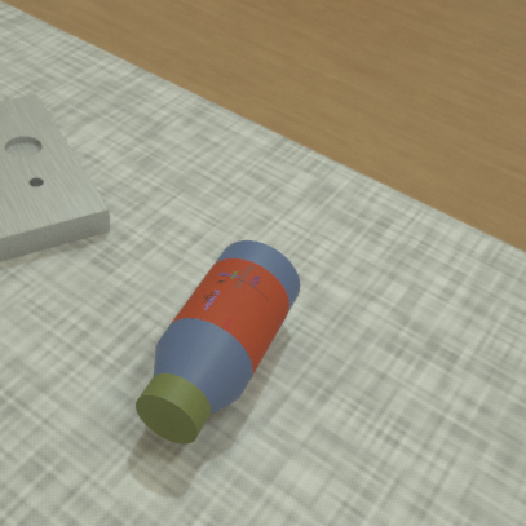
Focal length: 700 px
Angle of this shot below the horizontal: 44°
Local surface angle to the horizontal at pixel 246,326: 34°
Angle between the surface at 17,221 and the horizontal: 0°
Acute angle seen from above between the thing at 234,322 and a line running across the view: 67°
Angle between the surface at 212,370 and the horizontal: 39°
